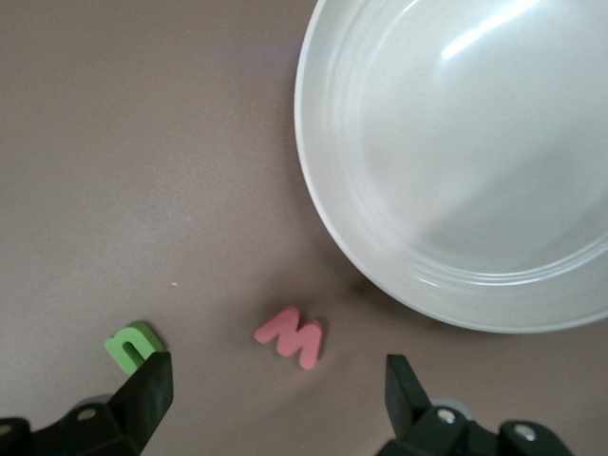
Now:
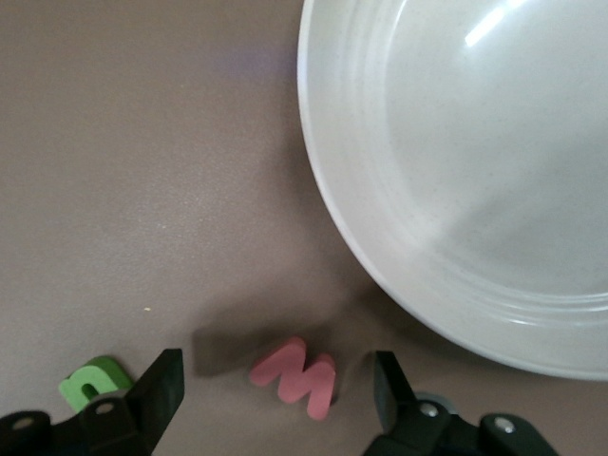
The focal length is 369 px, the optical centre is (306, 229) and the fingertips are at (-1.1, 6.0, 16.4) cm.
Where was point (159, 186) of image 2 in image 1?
[184, 187]
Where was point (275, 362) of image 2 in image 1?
[275, 325]
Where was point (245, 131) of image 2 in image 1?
[253, 145]
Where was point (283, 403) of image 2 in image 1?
[281, 356]
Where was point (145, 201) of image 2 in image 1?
[174, 199]
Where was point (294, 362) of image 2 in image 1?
[290, 325]
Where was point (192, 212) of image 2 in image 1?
[210, 208]
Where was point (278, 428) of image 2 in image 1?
[277, 377]
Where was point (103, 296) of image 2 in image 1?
[138, 274]
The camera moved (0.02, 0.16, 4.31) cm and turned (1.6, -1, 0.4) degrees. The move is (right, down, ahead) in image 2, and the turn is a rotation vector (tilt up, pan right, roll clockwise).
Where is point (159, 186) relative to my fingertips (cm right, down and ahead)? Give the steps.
In image 1: (184, 187)
Lens distortion: small
Corrected for the turn = (184, 187) rotated by (-1.6, 1, -0.4) degrees = (191, 198)
Disparity in x = 191 − 159 = 32 px
Pixels from centre = 191 − 306 = -115 px
Depth = (focal length × move right − pixels from centre × move ahead) ÷ disparity = (369 × 0.02 − (-115) × 4.31) ÷ 32 = (7.38 − (-495.65)) ÷ 32 = 503.03 ÷ 32 = 15.7 cm
Right of the camera = (x − centre x) × depth ÷ focal length = (159 − 306) × 15.7 ÷ 369 = -6.3 cm
Down from the camera = (y − centre y) × depth ÷ focal length = (186 − 229) × 15.7 ÷ 369 = -1.8 cm
Offset = (right, down, depth) − fingertips = (-6.3, -1.8, 15.7) − (-1.1, 6.0, 16.4) = (-5.2, -7.8, -0.7) cm
If I closed now, would that point be between the fingertips? no
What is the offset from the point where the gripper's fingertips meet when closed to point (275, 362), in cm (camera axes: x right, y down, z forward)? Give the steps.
In image 1: (275, 325)
Lens distortion: small
Corrected for the turn = (275, 325) rotated by (-1.6, 1, -0.4) degrees = (282, 336)
Disparity in y = 336 − 362 = -26 px
Pixels from centre = 336 − 229 = 107 px
Depth = (focal length × move down − pixels from centre × move ahead) ÷ disparity = (369 × 0.16 − 107 × 4.31) ÷ (-26) = (59.04 − 461.17) ÷ (-26) = -402.13 ÷ (-26) = 15.5 cm
Right of the camera = (x − centre x) × depth ÷ focal length = (275 − 306) × 15.5 ÷ 369 = -1.3 cm
Down from the camera = (y − centre y) × depth ÷ focal length = (362 − 229) × 15.5 ÷ 369 = 5.6 cm
Offset = (right, down, depth) − fingertips = (-1.3, 5.6, 15.5) − (-1.1, 6.0, 16.4) = (-0.2, -0.4, -0.9) cm
If I closed now, would that point be between the fingertips? yes
